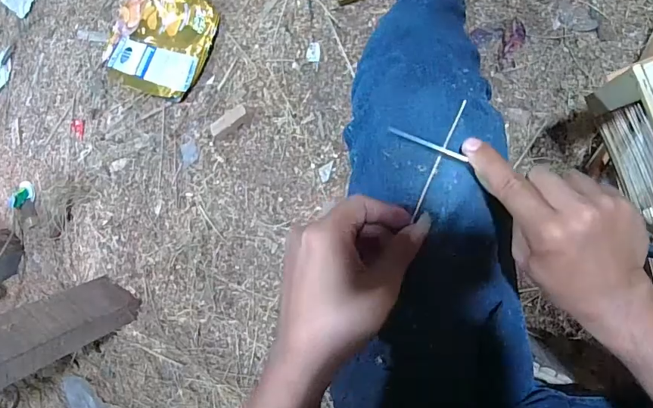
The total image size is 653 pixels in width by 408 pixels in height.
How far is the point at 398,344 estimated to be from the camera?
0.370 m

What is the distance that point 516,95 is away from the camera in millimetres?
744

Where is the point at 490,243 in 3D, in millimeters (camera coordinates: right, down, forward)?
(130, 30, 353)

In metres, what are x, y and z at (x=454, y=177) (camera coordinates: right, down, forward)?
(0.093, -0.021, 0.334)

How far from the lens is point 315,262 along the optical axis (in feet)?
0.975

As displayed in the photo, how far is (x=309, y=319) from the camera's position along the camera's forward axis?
0.966 ft

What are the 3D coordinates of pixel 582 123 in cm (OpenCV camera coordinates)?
(40.2, -14.0, 66.2)

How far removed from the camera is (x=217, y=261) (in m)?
0.916

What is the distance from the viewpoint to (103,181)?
3.287 feet

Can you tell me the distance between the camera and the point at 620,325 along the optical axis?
0.863 ft

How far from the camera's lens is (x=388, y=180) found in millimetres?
348

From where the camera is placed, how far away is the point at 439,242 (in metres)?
0.344
